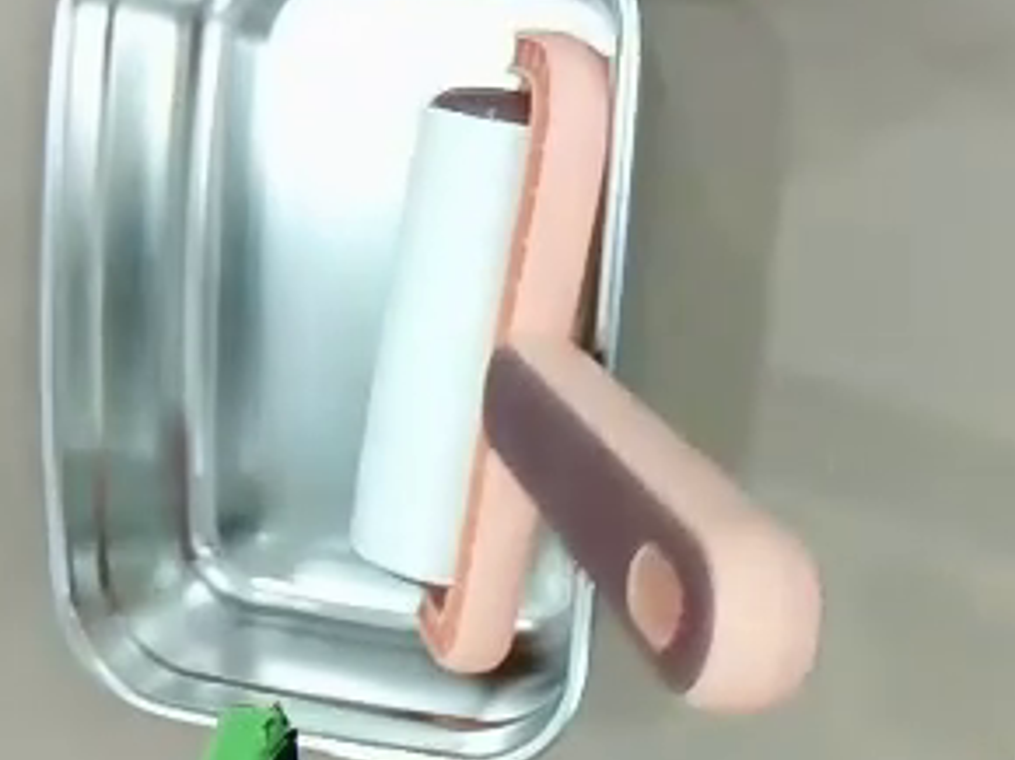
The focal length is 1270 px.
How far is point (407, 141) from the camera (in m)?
0.293
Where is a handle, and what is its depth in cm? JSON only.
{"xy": [698, 569], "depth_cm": 15.2}
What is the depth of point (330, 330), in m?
0.305
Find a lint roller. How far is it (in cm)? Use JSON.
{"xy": [502, 429], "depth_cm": 23.2}
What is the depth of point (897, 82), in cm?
27.9
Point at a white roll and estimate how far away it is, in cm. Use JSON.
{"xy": [470, 148], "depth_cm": 24.6}
